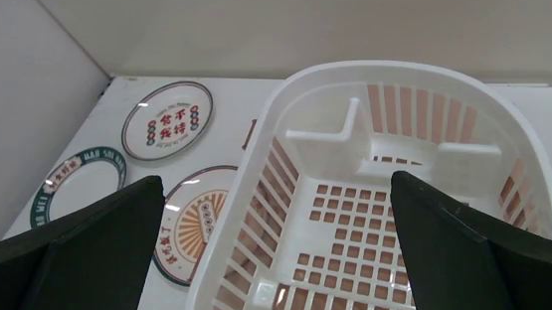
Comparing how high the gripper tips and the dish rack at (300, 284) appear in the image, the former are higher.
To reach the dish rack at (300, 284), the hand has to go right.
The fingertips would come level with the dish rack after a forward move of 9 cm.
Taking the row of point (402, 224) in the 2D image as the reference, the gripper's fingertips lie above it.
